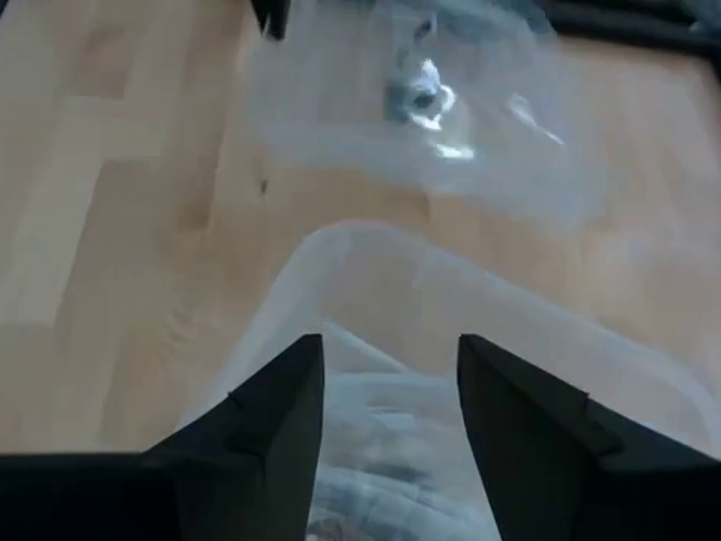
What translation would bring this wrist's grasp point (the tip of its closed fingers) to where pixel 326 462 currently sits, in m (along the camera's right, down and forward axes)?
(-0.028, 0.100, 0.191)

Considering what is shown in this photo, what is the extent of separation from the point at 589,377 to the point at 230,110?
35.4 centimetres

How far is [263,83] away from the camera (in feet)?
1.398

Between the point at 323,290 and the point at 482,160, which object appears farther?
the point at 482,160

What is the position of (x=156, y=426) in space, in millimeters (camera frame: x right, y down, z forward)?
(-125, 95, 292)

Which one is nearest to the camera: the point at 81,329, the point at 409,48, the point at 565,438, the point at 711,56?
the point at 565,438

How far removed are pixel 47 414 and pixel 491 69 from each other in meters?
0.477

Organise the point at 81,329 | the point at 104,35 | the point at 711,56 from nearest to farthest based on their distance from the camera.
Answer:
the point at 81,329 < the point at 104,35 < the point at 711,56

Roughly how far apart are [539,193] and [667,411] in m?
0.197

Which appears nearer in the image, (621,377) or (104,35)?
(621,377)

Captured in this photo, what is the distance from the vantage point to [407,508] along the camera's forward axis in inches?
11.64

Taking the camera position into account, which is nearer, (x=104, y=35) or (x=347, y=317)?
(x=347, y=317)

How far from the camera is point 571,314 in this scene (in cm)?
38.2

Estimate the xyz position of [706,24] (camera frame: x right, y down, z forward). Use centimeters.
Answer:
(39.2, -27.9, 55.8)

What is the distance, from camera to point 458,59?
1.599ft

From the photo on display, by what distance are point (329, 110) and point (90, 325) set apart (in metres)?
0.259

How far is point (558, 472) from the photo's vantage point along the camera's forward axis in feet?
0.210

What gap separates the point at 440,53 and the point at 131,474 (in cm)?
51.7

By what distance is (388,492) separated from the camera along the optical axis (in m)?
0.299

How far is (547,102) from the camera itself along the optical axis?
484mm

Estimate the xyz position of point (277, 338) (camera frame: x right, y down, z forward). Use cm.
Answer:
(-5.7, 4.7, 33.0)

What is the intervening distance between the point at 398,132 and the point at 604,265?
0.207 m

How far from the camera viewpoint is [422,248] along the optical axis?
15.09 inches

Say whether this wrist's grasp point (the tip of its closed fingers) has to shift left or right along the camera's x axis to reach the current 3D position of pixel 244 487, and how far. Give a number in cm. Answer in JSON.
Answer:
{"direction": "left", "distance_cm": 1.9}

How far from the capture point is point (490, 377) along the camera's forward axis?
84mm

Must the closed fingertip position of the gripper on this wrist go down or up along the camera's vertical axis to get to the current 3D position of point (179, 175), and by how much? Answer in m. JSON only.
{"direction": "up", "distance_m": 0.093}

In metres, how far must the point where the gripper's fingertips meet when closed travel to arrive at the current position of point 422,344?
0.244
